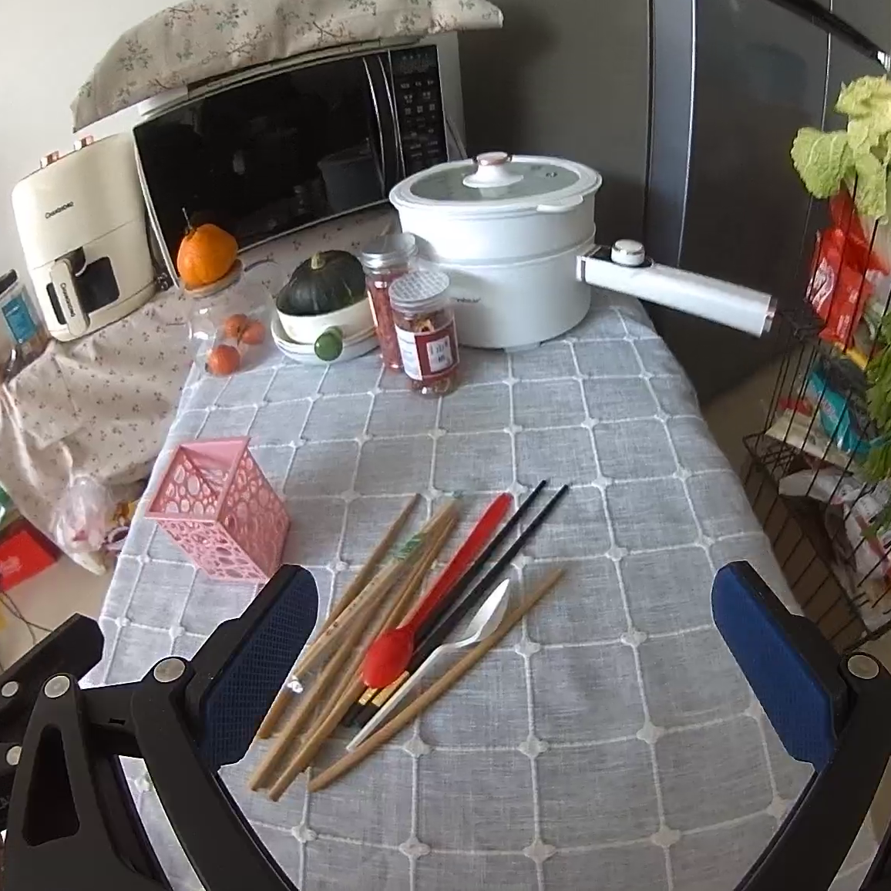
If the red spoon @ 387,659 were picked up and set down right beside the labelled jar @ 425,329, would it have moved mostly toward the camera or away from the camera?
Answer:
away from the camera
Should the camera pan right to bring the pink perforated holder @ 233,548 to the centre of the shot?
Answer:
no
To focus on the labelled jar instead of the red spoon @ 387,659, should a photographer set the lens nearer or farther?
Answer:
farther
